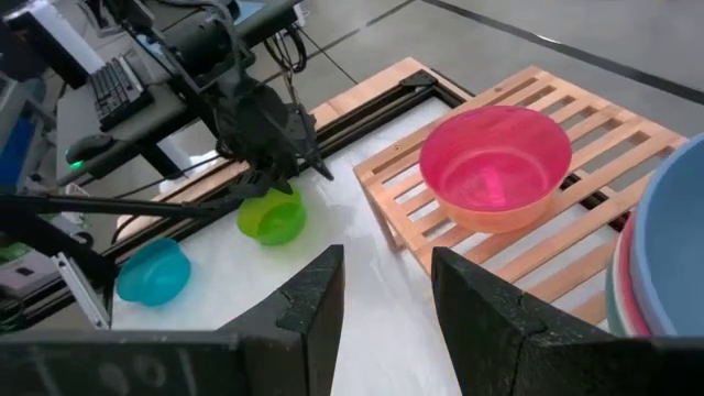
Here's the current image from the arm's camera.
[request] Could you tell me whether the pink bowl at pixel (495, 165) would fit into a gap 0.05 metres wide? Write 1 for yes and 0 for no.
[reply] 0
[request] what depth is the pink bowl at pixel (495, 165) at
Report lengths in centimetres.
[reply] Approx. 32.7 centimetres.
